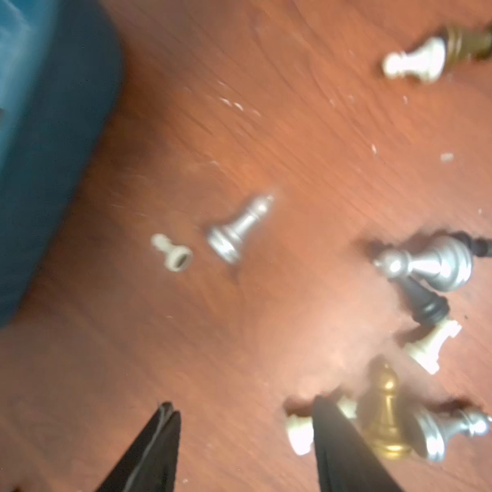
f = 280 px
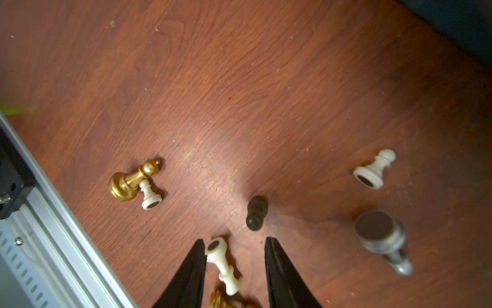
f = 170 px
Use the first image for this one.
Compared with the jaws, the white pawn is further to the right in the image.
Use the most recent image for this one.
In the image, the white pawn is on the right.
